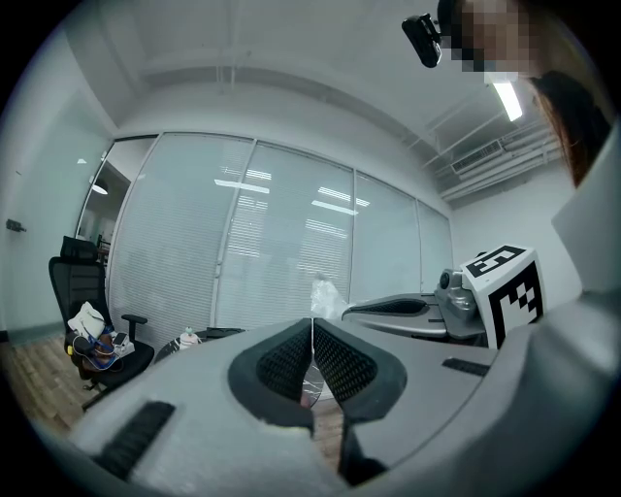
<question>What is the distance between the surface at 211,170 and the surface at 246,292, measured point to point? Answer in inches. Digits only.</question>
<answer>43.1</answer>
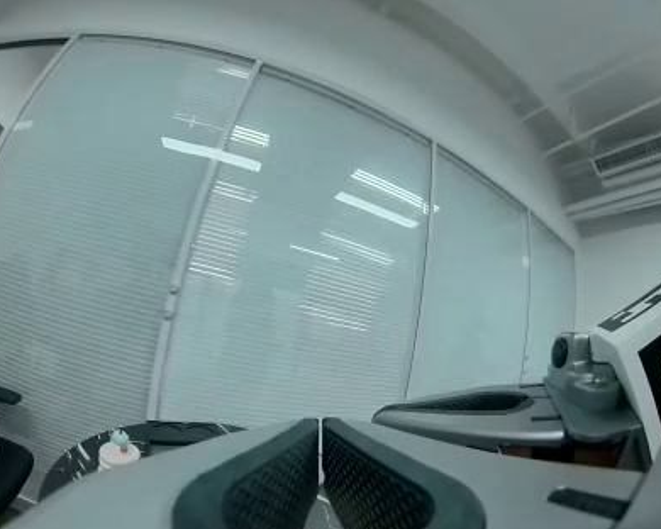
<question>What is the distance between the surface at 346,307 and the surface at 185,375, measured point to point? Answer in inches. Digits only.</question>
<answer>27.5</answer>
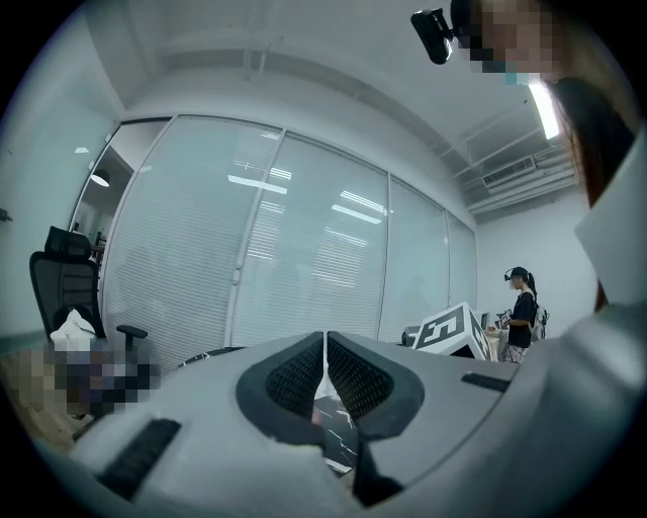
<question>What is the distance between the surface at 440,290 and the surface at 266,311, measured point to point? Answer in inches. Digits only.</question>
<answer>69.4</answer>
